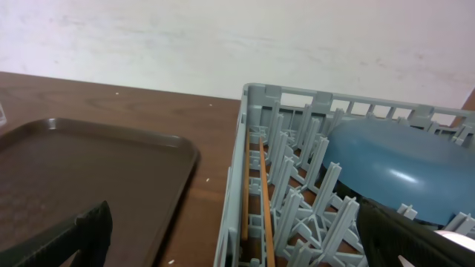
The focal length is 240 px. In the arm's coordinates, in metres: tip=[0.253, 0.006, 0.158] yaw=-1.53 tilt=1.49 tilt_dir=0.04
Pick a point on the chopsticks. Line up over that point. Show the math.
Chopsticks: pixel (266, 208)
Spot straight below the gripper: below the picture
Gap right in the picture ≈ 0.048 m
Gap up in the picture ≈ 0.142 m
Picture right, in the arm's axes = (cos(yaw), sin(yaw)) = (cos(-1.53), sin(-1.53)) = (0.041, -0.999)
Picture up, in the arm's axes = (-sin(yaw), cos(yaw)) = (0.999, 0.041)
Move = gap right × picture right + gap up × picture up = 0.048 × (0.041, -0.999) + 0.142 × (0.999, 0.041) = (0.144, -0.042) m
New position = tip + move = (0.253, 0.006) + (0.144, -0.042) = (0.397, -0.036) m
Length of the move = √(0.144² + (-0.042)²) = 0.150 m
Lined up before moving (within 0.02 m)? 0.150 ≥ 0.02, so no
